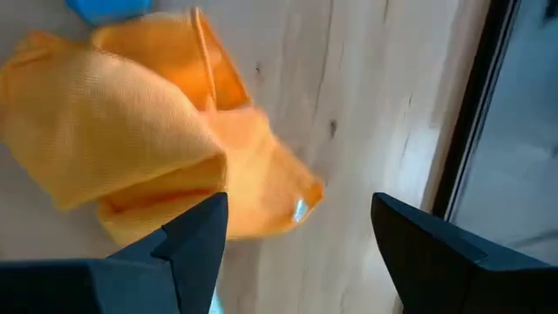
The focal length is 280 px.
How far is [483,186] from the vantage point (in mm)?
451

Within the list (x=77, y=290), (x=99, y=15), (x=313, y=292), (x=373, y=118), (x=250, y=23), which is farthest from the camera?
(x=313, y=292)

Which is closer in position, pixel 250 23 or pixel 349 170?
pixel 250 23

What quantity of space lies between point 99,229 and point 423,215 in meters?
0.250

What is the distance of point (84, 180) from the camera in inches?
6.85

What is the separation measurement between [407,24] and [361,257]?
295 mm

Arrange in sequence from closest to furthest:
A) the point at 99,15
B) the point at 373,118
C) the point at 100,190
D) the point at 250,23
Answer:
1. the point at 99,15
2. the point at 100,190
3. the point at 250,23
4. the point at 373,118

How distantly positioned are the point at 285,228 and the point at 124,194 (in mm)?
164

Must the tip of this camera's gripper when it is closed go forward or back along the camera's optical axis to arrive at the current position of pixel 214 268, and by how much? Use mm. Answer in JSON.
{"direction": "back", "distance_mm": 19}

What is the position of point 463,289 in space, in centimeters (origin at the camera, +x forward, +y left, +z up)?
(6.1, -4.0, -2.9)

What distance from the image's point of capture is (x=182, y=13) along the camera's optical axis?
0.705 feet

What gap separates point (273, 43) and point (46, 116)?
17.5cm

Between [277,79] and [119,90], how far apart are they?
5.30 inches

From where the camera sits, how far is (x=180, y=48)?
0.204 meters

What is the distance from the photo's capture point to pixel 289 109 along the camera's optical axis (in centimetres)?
27.6

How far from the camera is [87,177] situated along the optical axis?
173 mm

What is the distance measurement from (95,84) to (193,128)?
65 mm

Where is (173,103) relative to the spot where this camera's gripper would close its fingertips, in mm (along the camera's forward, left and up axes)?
(70, 78, 53)

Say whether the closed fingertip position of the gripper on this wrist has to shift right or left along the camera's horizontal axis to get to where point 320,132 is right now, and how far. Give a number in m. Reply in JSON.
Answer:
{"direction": "right", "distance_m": 0.031}

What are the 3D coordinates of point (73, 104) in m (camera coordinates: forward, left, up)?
(0.168, 0.124, 0.032)

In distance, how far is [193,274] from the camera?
7.3 cm

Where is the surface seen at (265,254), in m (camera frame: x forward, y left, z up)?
(0.317, 0.017, -0.108)

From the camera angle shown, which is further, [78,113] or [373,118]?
[373,118]

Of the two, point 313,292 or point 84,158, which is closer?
point 84,158

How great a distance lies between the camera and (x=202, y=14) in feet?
0.722

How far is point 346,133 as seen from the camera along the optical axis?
0.314 metres

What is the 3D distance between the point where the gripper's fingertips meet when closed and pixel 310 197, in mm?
195
